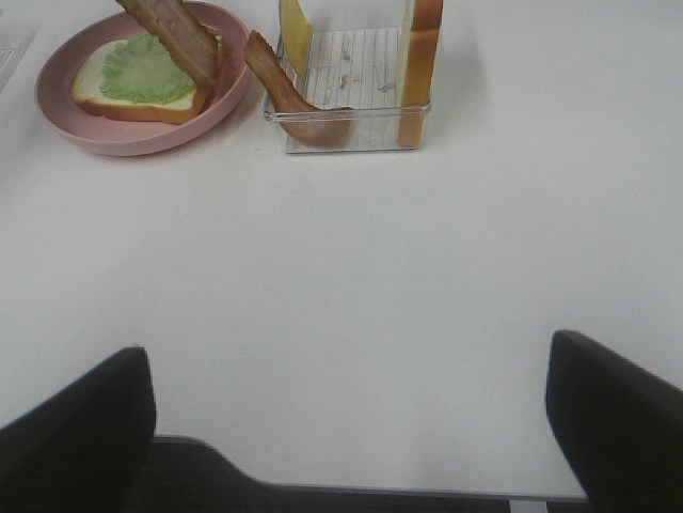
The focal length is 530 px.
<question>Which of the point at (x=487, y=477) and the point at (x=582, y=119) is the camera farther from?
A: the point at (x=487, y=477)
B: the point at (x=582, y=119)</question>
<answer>B: the point at (x=582, y=119)</answer>
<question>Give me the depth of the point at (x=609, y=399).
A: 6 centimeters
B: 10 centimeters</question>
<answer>B: 10 centimeters</answer>
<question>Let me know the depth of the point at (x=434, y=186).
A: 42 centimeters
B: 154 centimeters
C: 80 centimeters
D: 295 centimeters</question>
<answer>A: 42 centimeters</answer>
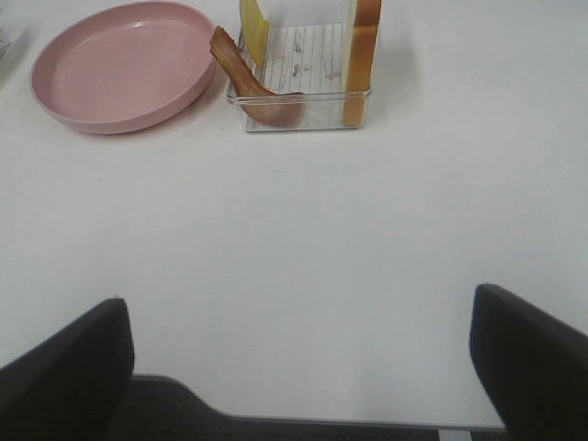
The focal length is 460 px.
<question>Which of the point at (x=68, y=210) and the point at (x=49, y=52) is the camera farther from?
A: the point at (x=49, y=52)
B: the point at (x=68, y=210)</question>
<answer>A: the point at (x=49, y=52)</answer>
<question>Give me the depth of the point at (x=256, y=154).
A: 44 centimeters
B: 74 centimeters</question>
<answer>A: 44 centimeters</answer>
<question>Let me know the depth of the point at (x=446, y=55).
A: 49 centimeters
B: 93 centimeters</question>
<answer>A: 49 centimeters</answer>
